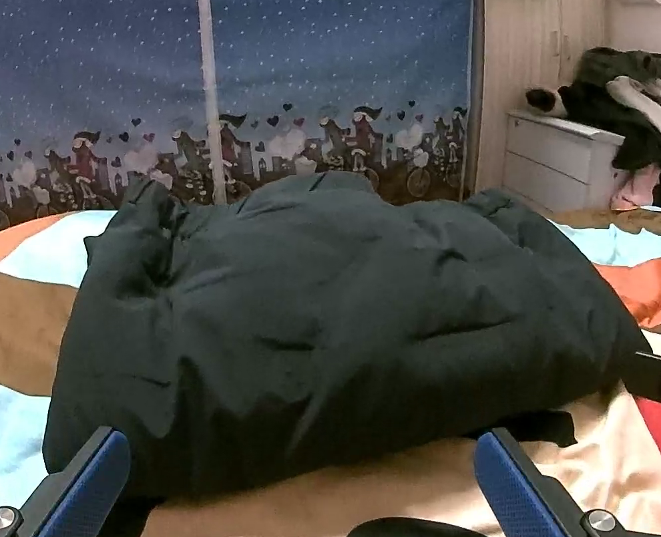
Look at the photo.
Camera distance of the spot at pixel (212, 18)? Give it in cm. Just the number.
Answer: 84.4
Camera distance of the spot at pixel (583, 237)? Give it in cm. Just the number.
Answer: 62.3
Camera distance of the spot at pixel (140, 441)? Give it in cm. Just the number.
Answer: 19.8
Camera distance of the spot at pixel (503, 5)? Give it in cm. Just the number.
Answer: 107.1
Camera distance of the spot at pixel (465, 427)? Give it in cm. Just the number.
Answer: 25.8
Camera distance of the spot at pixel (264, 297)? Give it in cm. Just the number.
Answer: 25.2
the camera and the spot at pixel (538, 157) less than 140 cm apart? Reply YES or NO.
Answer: YES
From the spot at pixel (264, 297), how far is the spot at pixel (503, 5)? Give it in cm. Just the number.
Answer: 136.9
